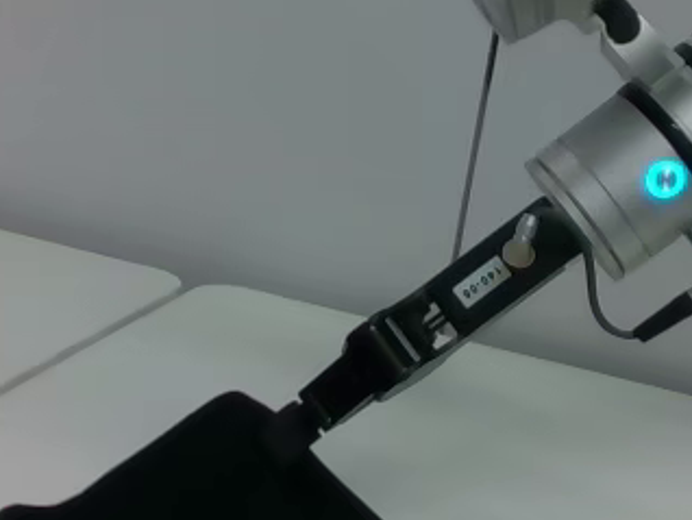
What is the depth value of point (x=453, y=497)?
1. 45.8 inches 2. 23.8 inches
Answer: 2. 23.8 inches
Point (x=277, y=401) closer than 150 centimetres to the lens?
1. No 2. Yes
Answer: 2. Yes
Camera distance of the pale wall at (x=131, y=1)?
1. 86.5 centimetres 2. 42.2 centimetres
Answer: 1. 86.5 centimetres
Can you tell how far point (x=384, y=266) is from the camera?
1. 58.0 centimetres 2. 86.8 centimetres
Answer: 2. 86.8 centimetres
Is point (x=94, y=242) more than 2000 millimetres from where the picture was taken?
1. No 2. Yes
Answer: 1. No
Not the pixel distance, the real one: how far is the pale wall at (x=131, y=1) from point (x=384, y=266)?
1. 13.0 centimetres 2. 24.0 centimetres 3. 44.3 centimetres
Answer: 2. 24.0 centimetres
